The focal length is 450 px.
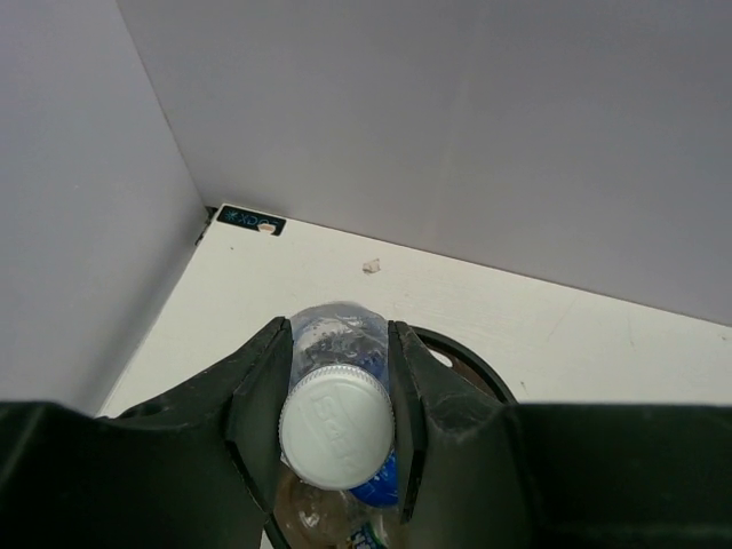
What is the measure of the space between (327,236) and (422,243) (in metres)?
0.147

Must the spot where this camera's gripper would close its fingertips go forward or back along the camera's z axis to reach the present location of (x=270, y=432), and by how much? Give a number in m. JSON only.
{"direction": "back", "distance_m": 0.041}

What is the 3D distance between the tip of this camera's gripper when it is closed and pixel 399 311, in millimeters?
492

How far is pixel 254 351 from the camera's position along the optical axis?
11.1cm

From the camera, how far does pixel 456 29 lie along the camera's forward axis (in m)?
0.401

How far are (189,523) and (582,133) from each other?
19.54 inches

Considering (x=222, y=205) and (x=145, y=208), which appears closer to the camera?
(x=145, y=208)

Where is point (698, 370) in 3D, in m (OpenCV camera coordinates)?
(0.458, 0.123, 0.597)

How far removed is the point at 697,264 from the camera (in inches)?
21.80

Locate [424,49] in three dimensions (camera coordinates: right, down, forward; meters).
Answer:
(0.064, -0.219, 0.426)

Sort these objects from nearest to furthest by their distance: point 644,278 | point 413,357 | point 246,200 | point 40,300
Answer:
point 413,357 → point 40,300 → point 644,278 → point 246,200

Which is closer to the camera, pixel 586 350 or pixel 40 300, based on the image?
pixel 40 300

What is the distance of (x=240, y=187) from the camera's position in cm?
68.3

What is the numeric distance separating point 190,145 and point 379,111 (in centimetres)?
29.7

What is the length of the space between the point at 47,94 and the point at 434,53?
0.370 metres

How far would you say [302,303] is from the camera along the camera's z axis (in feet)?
2.104

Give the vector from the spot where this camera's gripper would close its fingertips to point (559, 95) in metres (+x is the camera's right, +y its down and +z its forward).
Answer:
(0.199, -0.192, 0.276)

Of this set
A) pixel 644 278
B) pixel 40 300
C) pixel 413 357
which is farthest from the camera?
pixel 644 278

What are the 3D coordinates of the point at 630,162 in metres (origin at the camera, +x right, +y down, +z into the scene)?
(0.285, -0.121, 0.463)

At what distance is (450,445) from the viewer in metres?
0.054

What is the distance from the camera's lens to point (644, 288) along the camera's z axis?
2.025 ft

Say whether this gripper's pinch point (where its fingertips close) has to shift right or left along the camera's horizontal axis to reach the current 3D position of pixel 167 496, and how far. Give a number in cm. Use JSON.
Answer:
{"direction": "left", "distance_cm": 1.9}

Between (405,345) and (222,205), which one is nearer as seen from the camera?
(405,345)

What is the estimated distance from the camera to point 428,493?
6.9 cm

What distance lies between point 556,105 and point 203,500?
1.552 ft

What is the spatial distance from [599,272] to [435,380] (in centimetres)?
61.4

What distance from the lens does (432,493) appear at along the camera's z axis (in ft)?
0.210
